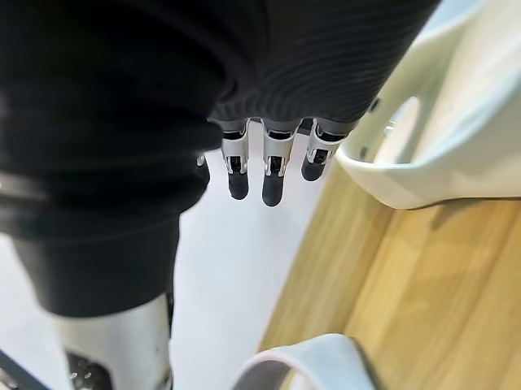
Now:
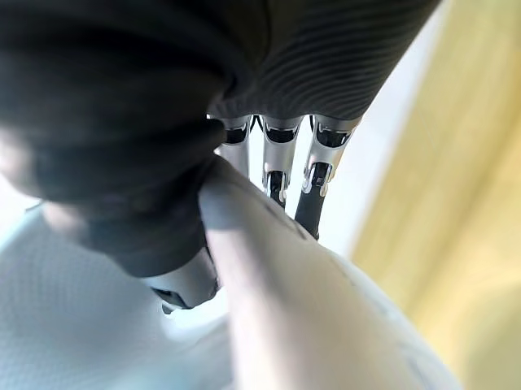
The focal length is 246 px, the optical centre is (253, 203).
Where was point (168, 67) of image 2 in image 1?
on the gripper
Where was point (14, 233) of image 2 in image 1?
out of view
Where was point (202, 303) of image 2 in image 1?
out of view
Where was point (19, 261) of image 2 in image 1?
out of view
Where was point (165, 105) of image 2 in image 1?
on the gripper
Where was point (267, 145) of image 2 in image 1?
on the gripper
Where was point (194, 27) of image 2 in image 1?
on the gripper
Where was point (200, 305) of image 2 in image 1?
out of view
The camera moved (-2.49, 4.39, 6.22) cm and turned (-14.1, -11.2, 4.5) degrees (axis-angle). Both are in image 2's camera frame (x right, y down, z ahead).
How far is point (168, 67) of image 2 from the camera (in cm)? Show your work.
Same point in image 1: it moves with the camera, so can't triangulate
Depth by eye ≈ 4.4 cm
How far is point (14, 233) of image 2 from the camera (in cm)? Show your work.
Same point in image 1: out of view, so can't triangulate
Depth by eye ≈ 6.3 cm
